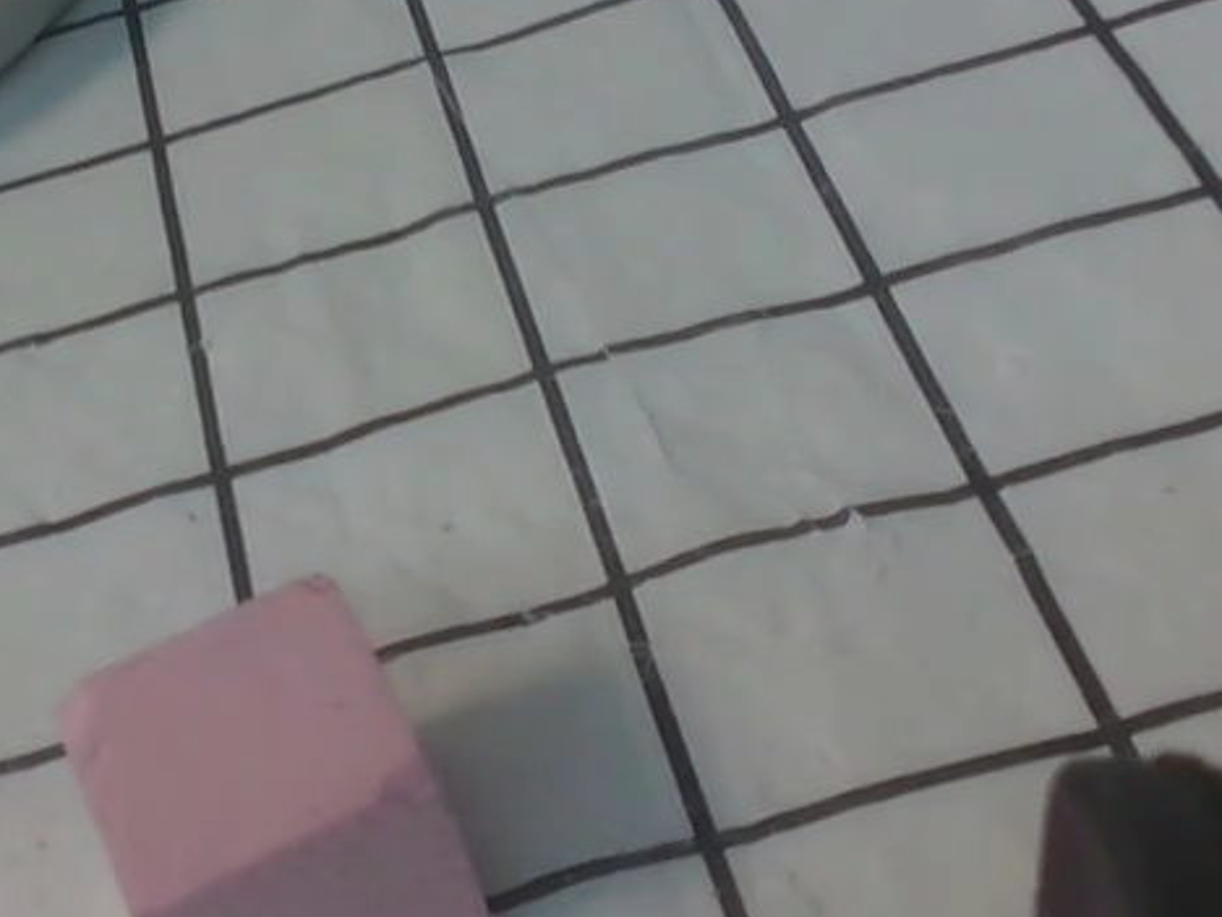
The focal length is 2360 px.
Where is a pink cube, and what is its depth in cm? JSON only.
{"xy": [272, 819], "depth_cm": 24.4}
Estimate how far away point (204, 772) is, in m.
0.250
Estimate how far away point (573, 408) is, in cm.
32.5
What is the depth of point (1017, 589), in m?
0.287
